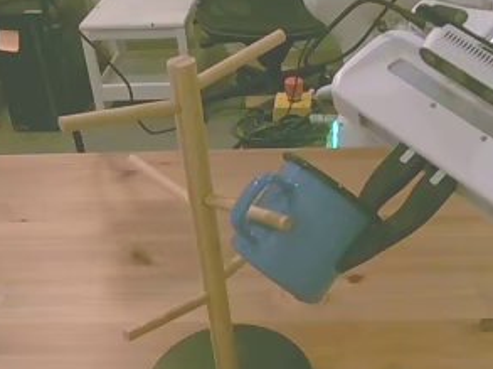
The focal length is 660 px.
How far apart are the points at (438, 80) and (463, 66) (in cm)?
2.1
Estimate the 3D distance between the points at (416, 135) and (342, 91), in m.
0.070
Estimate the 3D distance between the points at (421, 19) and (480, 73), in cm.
6.5
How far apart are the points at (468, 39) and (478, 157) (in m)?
0.089
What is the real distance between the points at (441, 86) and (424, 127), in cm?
3.8
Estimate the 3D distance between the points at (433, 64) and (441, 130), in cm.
5.7
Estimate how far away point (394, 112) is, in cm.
48.9
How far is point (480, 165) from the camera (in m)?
0.458
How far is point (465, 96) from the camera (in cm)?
48.6
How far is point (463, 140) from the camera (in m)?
0.468
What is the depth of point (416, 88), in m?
0.494
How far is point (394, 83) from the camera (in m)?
0.500
